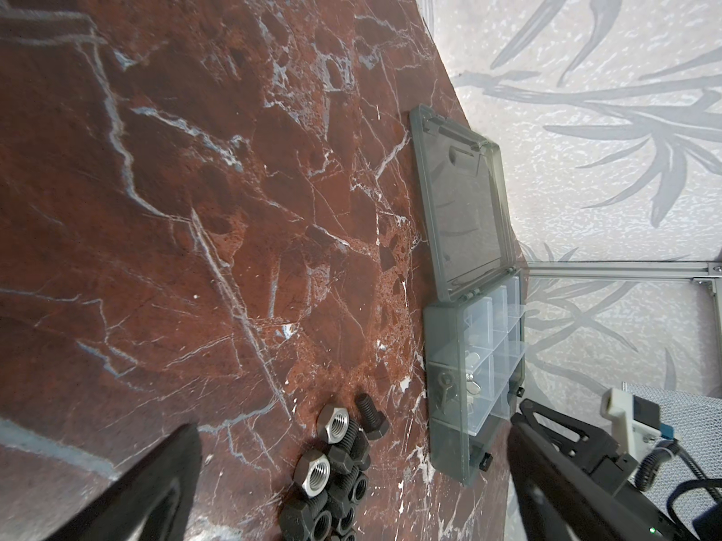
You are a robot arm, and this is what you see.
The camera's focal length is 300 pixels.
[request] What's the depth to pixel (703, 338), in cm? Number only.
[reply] 65.6
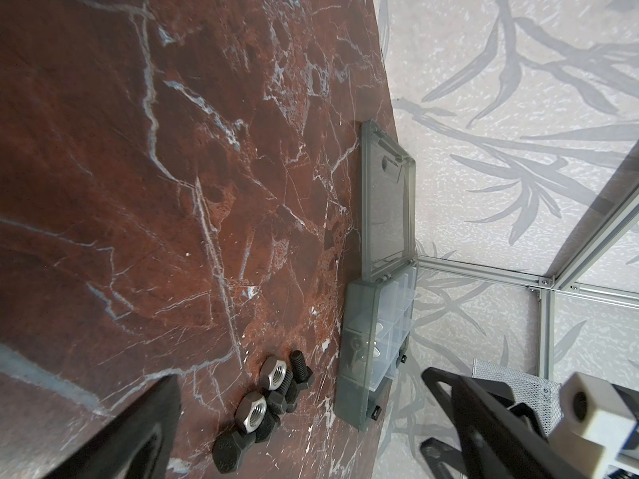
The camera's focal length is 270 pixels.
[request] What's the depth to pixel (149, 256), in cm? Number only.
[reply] 14.0
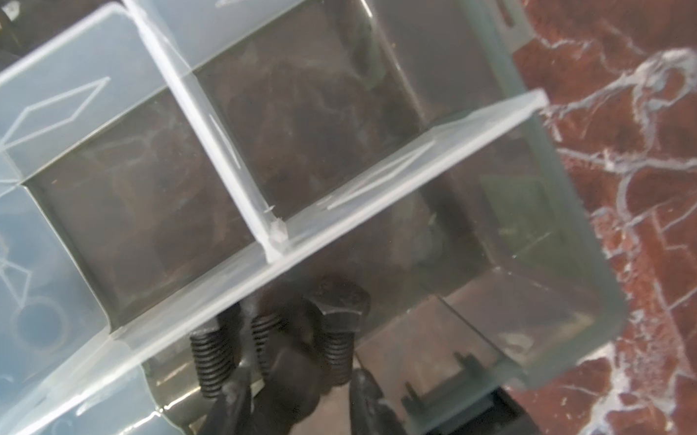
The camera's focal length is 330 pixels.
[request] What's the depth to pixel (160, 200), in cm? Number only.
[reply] 11.8
